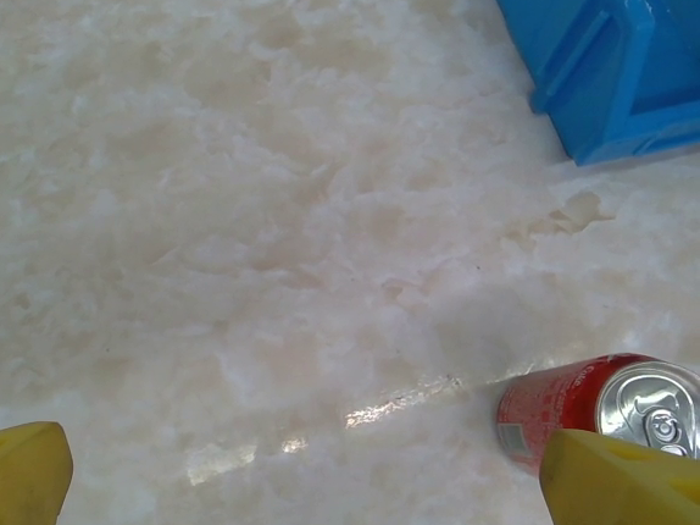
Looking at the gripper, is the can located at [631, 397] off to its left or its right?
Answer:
Going by the photo, right.
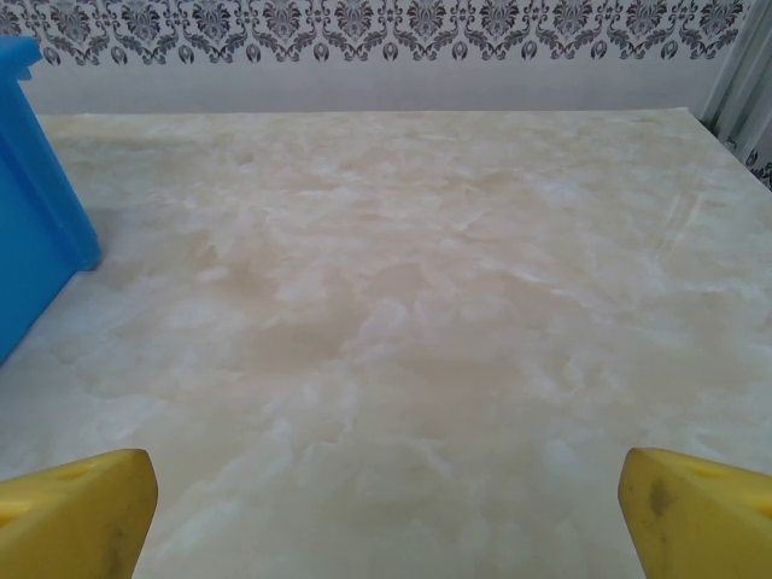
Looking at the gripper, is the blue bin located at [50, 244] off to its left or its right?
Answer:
Going by the photo, left.
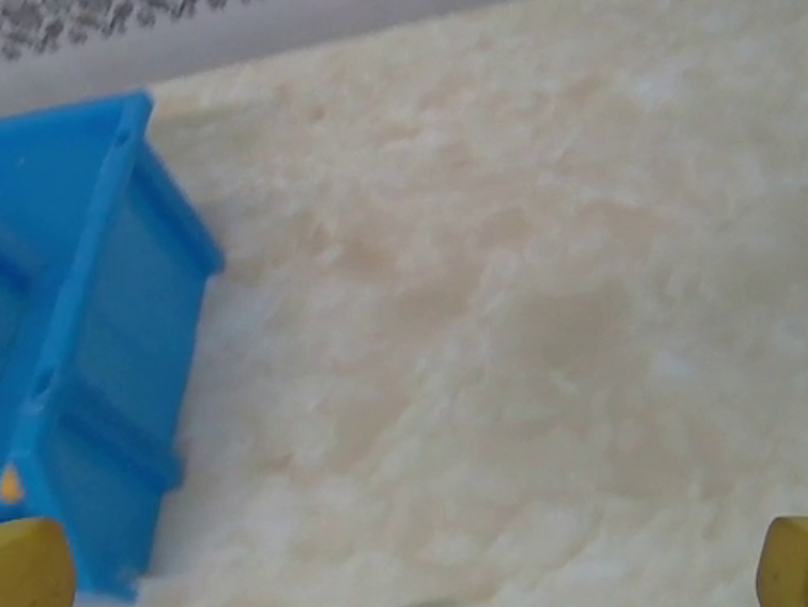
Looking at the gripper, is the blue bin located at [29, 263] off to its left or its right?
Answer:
Going by the photo, left.
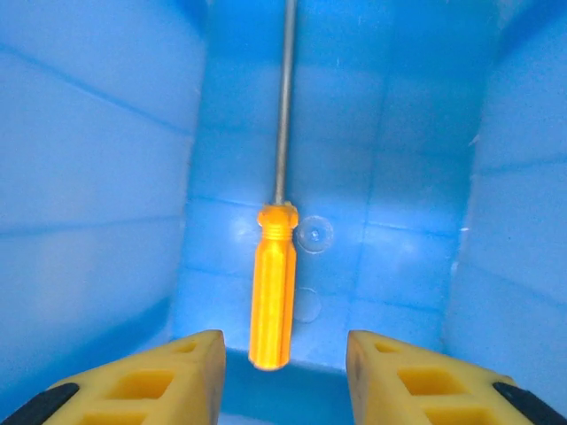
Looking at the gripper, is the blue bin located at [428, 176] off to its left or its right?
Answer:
Going by the photo, right.
